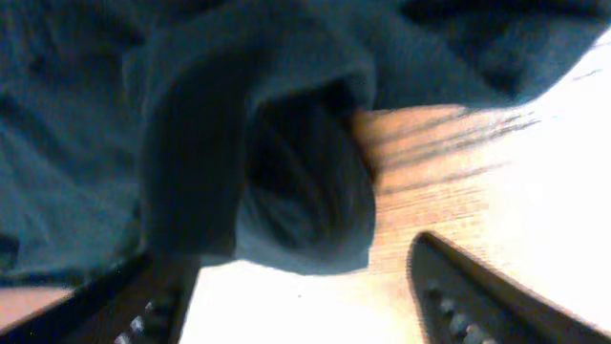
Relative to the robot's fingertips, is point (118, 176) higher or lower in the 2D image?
Higher
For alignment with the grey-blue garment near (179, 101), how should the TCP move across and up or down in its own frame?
Left 4.1 cm and up 4.9 cm
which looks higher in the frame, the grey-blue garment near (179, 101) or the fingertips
The grey-blue garment near (179, 101)
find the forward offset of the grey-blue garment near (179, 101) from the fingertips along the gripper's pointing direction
3.2 cm
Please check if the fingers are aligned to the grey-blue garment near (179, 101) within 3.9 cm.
No
